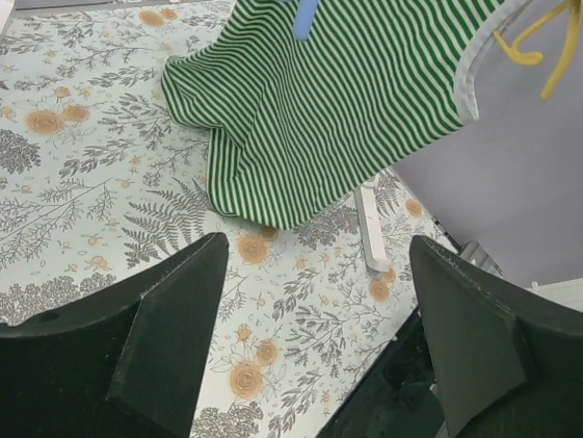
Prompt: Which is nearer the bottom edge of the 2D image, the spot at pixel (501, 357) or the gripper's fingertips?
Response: The spot at pixel (501, 357)

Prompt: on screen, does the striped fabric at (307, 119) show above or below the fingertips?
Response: Above

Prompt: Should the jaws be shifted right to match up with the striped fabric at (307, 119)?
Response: No

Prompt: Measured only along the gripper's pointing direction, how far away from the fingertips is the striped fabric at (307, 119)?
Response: 30.9 centimeters

